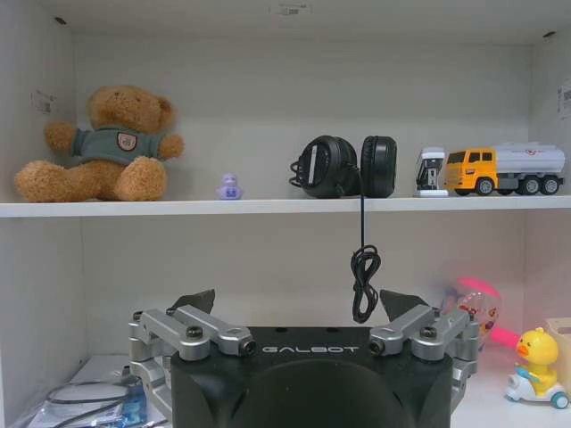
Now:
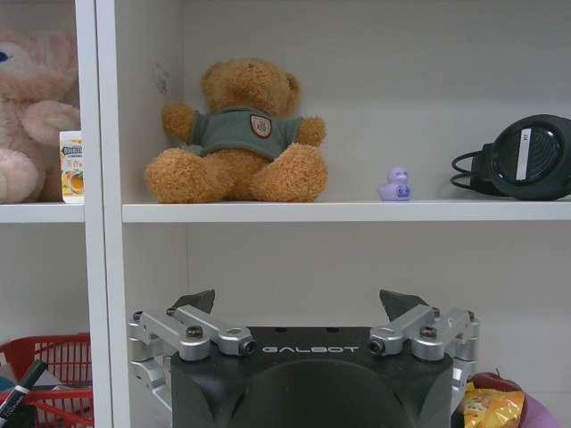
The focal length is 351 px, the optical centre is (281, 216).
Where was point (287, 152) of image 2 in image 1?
[133, 163]
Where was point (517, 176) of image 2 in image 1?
[308, 181]
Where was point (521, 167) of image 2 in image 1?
[311, 173]
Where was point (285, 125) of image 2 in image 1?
[150, 140]
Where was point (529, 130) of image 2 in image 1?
[316, 146]
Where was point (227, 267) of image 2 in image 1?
[117, 256]
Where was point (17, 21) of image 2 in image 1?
out of view
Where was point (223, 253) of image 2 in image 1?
[113, 245]
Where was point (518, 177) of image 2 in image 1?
[309, 181]
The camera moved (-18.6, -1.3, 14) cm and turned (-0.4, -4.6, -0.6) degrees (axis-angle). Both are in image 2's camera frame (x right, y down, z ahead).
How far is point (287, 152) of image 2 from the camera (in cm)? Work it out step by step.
Match in image 1: (133, 163)
Lens distortion: small
With the camera's turn undone = (133, 163) rotated by (0.4, 4.6, 0.6) degrees = (166, 161)
Disparity in x = 166 - 287 = -121 px
Pixels from centre = 166 - 281 = -115 px
Depth = (focal length × move right - pixels from centre × move ahead) / disparity = (351 × (-18.6) - (-115) × 14) / (-121) = (-6528.6 - (-1610)) / (-121) = -4918.6 / (-121) = 40.6 cm
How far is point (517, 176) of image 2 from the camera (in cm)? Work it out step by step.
Match in image 1: (308, 181)
Lens distortion: small
With the camera's turn undone = (308, 181) rotated by (0.4, 4.6, 0.6) degrees = (337, 179)
Disparity in x = 337 - 517 = -180 px
Pixels from centre = 337 - 281 = 56 px
Depth = (focal length × move right - pixels from centre × move ahead) / disparity = (351 × (-18.6) - 56 × 14) / (-180) = (-6528.6 - 784) / (-180) = -7312.6 / (-180) = 40.6 cm
